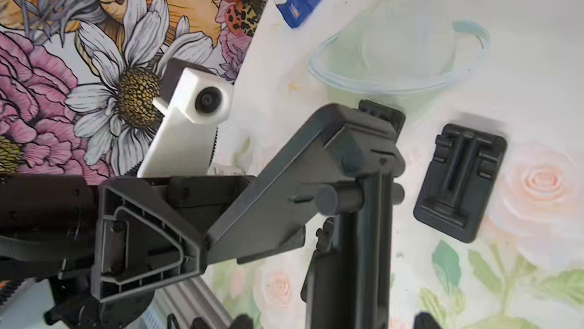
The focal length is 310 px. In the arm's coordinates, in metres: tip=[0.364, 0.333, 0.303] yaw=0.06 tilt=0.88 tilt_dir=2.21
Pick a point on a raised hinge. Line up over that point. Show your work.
Raised hinge: pixel (338, 199)
Where the gripper would land: (487, 256)
Gap right in the picture ≈ -0.009 m
Gap up in the picture ≈ 0.037 m
Picture right, in the arm's axes = (cos(yaw), sin(yaw)) = (cos(0.06), sin(0.06)) = (0.998, 0.060)
Picture up, in the arm's axes = (-sin(yaw), cos(yaw)) = (-0.060, 0.998)
Move = gap right * picture right + gap up * picture up = -0.009 * (0.998, 0.060) + 0.037 * (-0.060, 0.998) = (-0.011, 0.036) m
Goal = tip + move = (0.364, 0.333) + (-0.011, 0.036) = (0.353, 0.369) m
Distance to move = sqrt((-0.011)^2 + 0.036^2) = 0.038 m
Lined up already (within 0.02 m)? 0.038 >= 0.02, so no
